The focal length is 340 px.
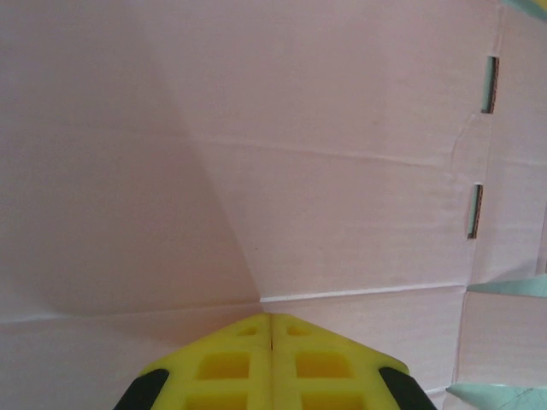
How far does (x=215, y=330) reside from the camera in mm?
91

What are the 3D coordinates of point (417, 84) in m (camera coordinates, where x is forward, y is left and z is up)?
(0.107, -0.048, 0.039)

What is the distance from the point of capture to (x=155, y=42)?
0.076 m

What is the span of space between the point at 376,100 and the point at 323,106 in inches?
0.74

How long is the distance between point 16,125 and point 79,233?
0.084 ft

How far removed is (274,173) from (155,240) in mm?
35

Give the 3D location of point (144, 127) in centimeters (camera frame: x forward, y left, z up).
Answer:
(7.8, 2.9, 1.8)

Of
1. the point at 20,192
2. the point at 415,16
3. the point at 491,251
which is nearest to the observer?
the point at 20,192

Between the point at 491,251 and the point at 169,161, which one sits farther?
the point at 491,251

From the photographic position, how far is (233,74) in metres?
0.084

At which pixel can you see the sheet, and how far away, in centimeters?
(342, 213), 10.2 centimeters

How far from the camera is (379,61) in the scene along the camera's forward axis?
0.328 feet

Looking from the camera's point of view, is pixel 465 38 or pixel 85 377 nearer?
pixel 85 377

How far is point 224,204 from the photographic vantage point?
0.287 feet

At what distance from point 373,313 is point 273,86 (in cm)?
7.9

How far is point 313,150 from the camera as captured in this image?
0.313 ft

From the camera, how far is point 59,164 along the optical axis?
72 millimetres

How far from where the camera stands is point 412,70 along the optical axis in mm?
105
